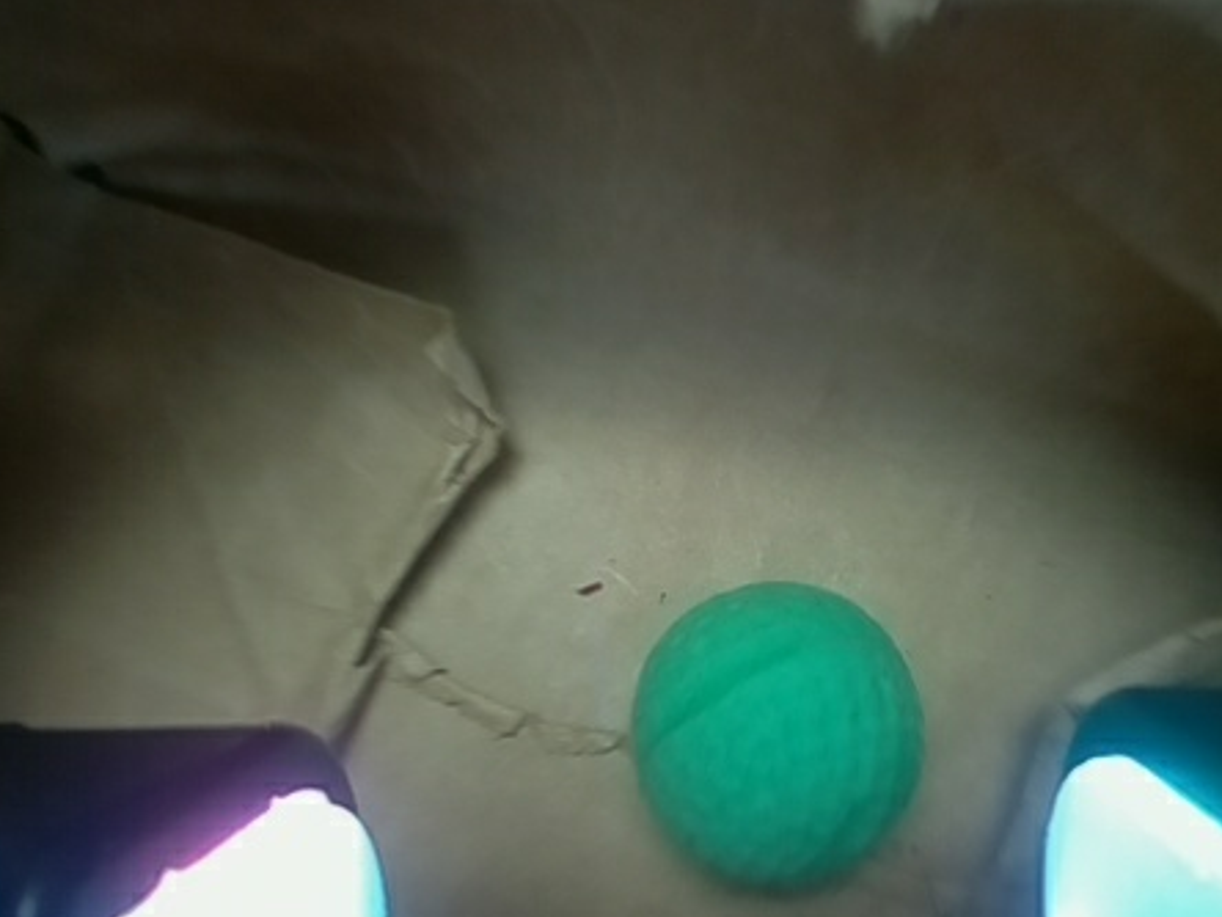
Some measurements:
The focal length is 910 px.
[request] Please work out how wide the green ball seen at <780, 736> is. (in cm) Just the number.
[reply] 4.5
